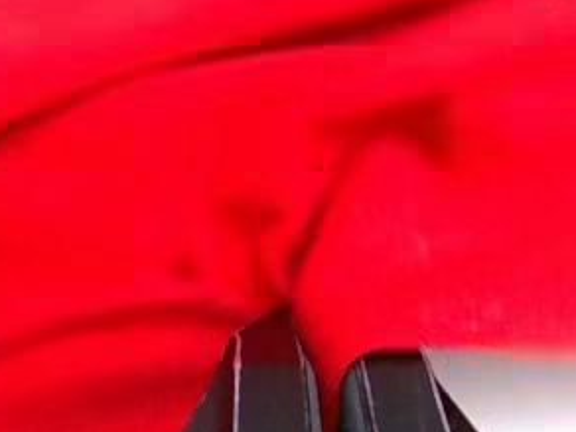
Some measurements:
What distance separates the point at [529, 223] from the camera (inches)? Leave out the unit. 3.6
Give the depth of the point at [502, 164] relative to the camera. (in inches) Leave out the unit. 3.7
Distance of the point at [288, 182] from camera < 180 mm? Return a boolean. true
